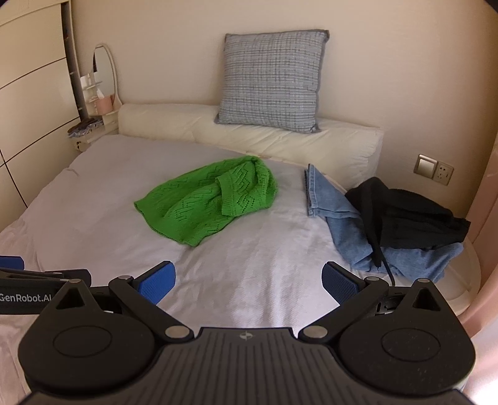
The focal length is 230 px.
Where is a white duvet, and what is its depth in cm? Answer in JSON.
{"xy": [256, 273], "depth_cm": 49.5}
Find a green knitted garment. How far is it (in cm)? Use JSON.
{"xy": [196, 204], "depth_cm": 66.2}
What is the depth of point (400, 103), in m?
0.629
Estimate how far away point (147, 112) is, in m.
1.084
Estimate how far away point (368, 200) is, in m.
0.522
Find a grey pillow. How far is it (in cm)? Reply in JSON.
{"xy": [272, 72], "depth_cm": 68.7}
